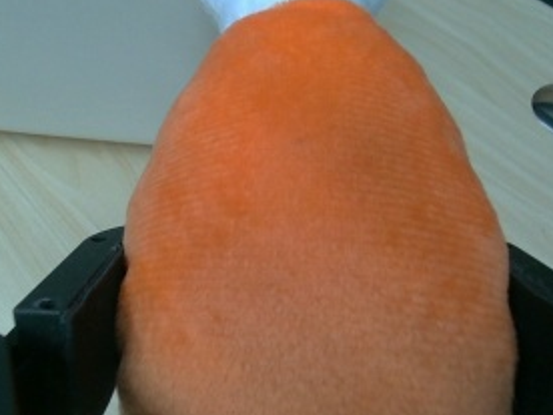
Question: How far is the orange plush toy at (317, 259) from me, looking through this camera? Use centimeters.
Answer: approx. 6.6 cm

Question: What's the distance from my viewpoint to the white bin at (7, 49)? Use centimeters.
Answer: approx. 19.2 cm

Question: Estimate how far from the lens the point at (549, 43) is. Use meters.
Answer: approx. 0.342 m

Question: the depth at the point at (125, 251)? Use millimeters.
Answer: approx. 81 mm

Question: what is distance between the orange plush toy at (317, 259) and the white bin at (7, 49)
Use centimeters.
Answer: approx. 19.7 cm

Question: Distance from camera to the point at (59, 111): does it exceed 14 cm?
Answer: yes

